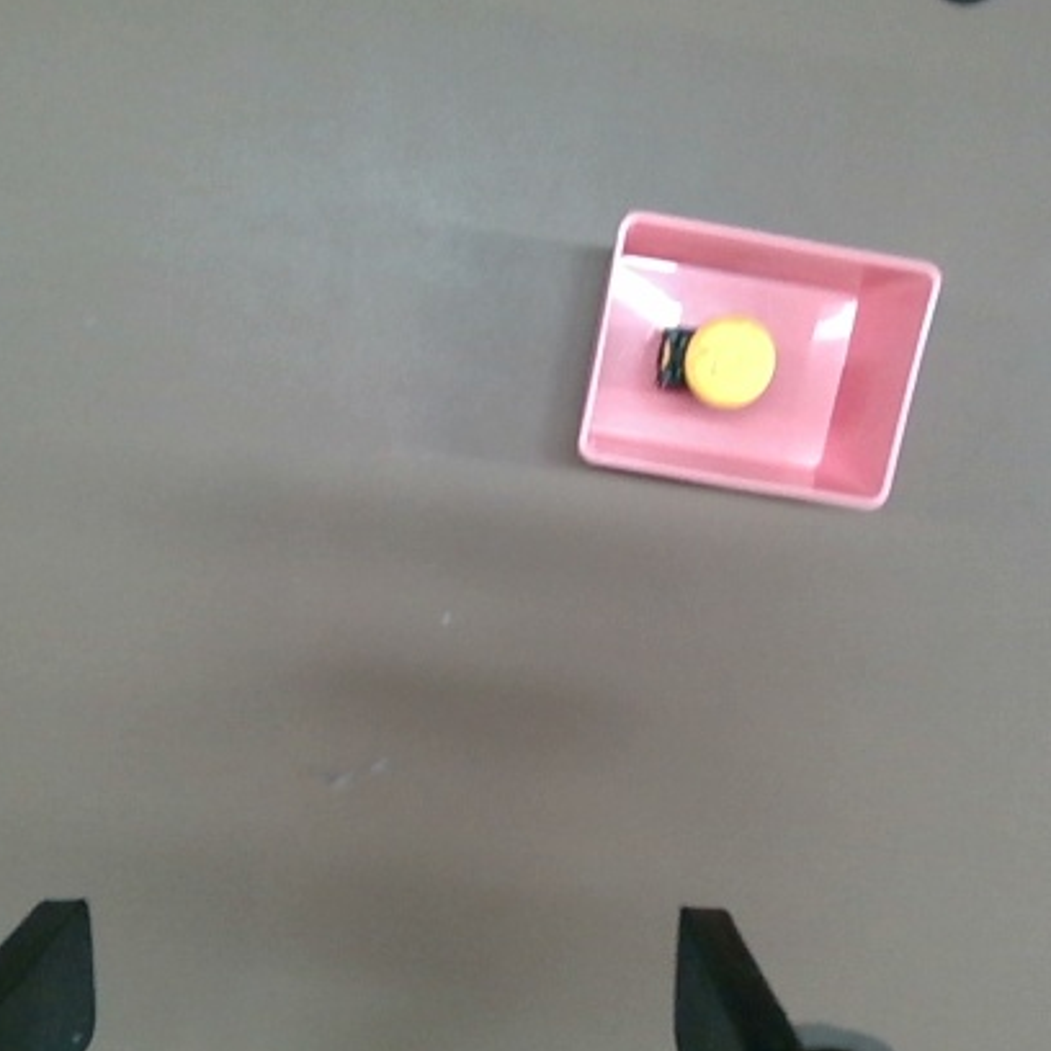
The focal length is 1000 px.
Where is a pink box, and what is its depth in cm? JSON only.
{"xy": [846, 315], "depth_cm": 50.3}
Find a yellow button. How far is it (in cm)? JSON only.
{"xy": [730, 349], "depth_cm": 42.0}
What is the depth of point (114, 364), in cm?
51.0
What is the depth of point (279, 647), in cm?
54.2
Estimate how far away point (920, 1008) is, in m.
0.59
